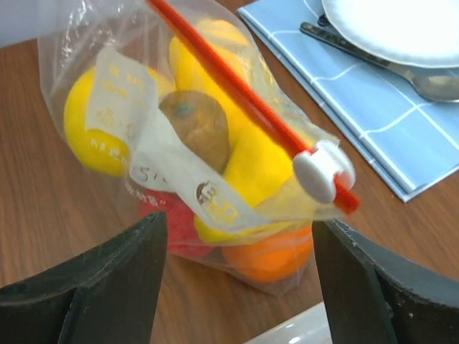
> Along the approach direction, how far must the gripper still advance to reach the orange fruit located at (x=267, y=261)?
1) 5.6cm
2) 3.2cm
2
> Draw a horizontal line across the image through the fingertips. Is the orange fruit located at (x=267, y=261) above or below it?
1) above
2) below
2
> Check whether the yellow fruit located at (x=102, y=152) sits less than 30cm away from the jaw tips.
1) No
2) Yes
2
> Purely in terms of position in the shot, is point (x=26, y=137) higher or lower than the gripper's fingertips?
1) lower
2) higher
2
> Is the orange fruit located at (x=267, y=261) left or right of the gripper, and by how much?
right 1.8cm
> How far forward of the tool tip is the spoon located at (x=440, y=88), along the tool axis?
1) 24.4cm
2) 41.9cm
1
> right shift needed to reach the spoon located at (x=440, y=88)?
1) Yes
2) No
1
